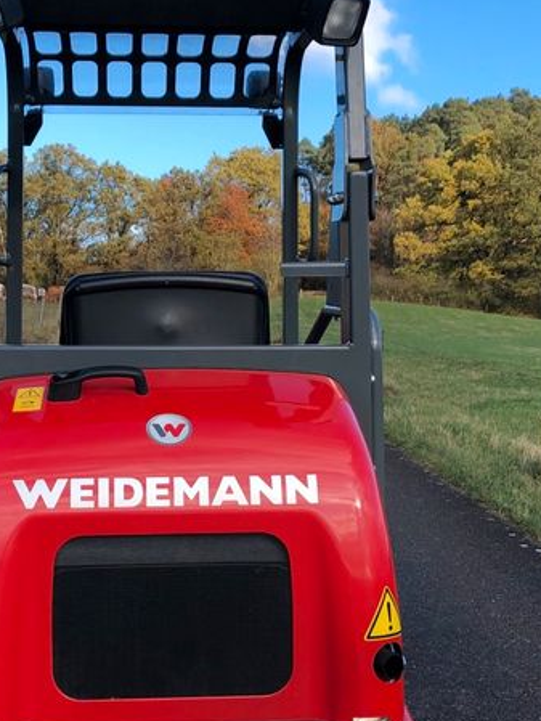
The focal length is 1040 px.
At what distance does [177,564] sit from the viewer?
2482 millimetres

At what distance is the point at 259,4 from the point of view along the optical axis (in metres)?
3.66

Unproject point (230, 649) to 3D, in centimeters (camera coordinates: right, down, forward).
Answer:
(-10, 71, 250)

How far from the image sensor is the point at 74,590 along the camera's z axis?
243 centimetres

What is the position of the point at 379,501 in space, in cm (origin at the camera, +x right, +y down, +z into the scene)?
(27, 35, 256)

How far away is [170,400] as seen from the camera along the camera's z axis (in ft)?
8.63

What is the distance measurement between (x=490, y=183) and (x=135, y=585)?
213 ft

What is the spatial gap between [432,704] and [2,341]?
2472mm

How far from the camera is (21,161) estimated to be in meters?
4.05

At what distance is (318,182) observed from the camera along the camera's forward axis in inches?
149

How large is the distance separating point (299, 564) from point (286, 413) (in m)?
0.38

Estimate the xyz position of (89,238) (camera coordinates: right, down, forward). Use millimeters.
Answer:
(-747, -499, 4244)

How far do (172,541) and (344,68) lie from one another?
64.1 inches

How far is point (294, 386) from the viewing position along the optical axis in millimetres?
2836

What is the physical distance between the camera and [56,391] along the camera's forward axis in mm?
2643

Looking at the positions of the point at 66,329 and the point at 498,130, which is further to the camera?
the point at 498,130

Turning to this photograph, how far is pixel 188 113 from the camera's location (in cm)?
418

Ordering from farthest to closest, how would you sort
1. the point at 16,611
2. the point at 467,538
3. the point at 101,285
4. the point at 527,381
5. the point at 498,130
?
1. the point at 498,130
2. the point at 527,381
3. the point at 467,538
4. the point at 101,285
5. the point at 16,611

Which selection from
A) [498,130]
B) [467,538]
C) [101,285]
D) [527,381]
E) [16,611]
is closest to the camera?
[16,611]

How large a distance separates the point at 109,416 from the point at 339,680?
2.77 ft

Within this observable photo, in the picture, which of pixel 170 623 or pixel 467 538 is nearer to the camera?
pixel 170 623

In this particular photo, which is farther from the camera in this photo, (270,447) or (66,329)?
(66,329)

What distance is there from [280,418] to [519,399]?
1690cm
